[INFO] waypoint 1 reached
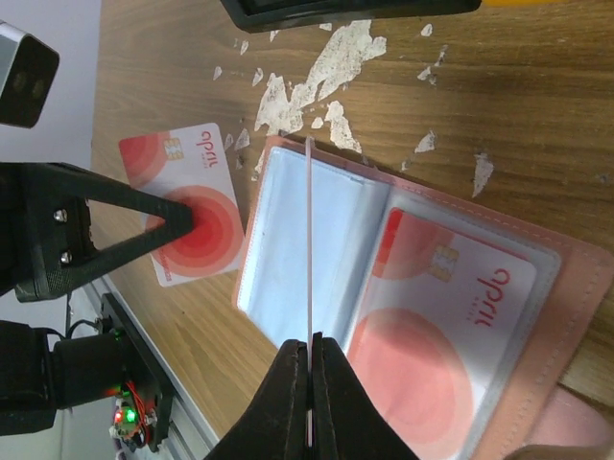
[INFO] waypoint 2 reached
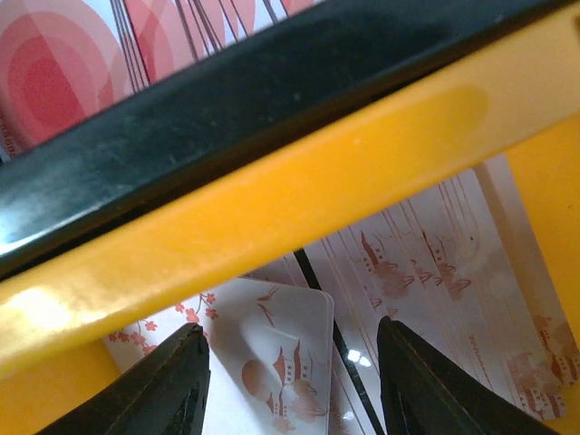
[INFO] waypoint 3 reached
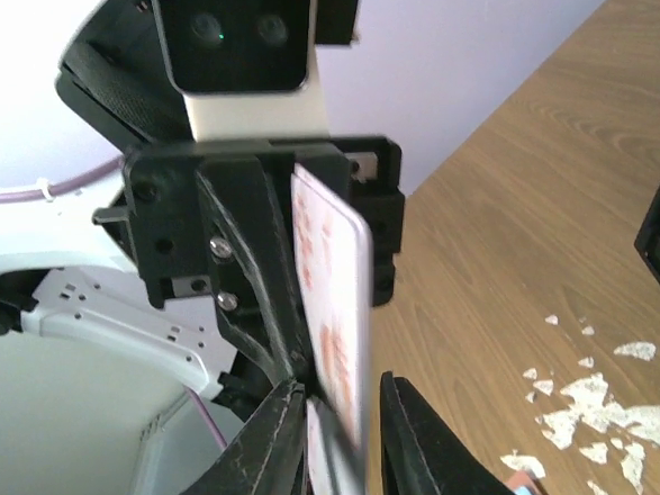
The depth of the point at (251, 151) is 143 mm.
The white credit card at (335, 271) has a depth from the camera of 75 mm.
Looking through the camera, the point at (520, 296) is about 421 mm away.
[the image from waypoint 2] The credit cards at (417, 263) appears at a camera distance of 100 mm.
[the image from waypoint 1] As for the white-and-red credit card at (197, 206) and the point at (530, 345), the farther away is the white-and-red credit card at (197, 206).
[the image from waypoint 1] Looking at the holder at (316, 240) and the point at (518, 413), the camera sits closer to the point at (518, 413).
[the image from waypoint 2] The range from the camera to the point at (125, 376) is 65 mm.
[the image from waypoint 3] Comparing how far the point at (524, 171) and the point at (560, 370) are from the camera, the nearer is the point at (560, 370).
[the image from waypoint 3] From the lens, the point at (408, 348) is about 500 mm away.
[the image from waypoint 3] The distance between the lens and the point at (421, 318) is 510 mm.
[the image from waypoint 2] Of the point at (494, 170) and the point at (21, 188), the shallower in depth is the point at (21, 188).
